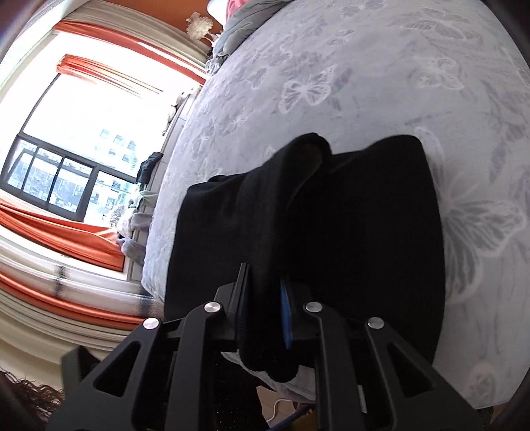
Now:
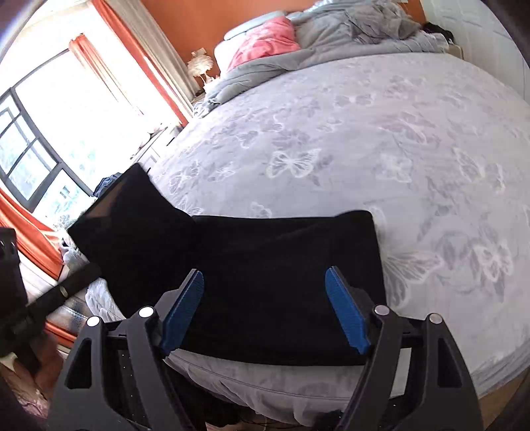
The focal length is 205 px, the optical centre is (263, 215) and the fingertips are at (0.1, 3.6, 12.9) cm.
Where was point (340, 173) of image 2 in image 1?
[365, 88]
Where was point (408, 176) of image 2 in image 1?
[458, 81]
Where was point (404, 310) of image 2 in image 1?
[471, 299]
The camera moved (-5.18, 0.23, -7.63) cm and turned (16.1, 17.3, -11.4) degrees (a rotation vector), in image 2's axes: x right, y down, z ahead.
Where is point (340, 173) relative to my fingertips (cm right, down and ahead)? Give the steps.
Same point in image 1: (365, 88)
Lens distortion: too large to triangulate
Depth by eye ≈ 31.8 cm
Right of the camera ≈ 12.8 cm
Down from the camera ≈ -6.9 cm
From the fingertips = (right, down, depth) - fingertips = (12.8, -6.9, 31.8) - (0.1, 3.6, 12.9) = (12.7, -10.5, 18.9) cm
Would closing now pinch that exact spot? no
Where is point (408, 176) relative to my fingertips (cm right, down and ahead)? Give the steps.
Same point in image 1: (458, 81)
Lens distortion: too large to triangulate
Depth by eye ≈ 25.0 cm
Right of the camera ≈ 22.2 cm
Down from the camera ≈ -5.9 cm
From the fingertips = (right, down, depth) - fingertips = (22.2, -5.9, 25.0) - (0.1, 3.6, 12.9) = (22.1, -9.5, 12.1) cm
Would closing now pinch that exact spot? no
